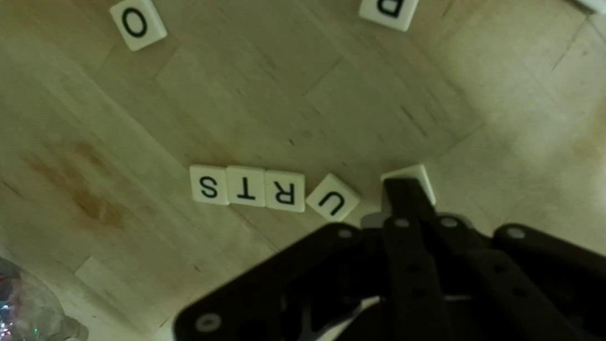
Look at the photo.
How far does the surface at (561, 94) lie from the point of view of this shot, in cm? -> I'd estimate 14.1 cm.
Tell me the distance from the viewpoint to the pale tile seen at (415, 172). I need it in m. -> The camera is 0.168 m from the pale tile seen at (415, 172).
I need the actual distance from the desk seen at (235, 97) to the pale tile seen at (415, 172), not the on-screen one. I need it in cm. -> roughly 8.4 cm
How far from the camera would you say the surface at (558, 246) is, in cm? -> Maybe 11.0 cm.
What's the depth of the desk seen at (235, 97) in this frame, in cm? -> 17.7 cm, roughly.
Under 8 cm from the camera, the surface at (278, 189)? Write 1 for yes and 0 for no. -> 0
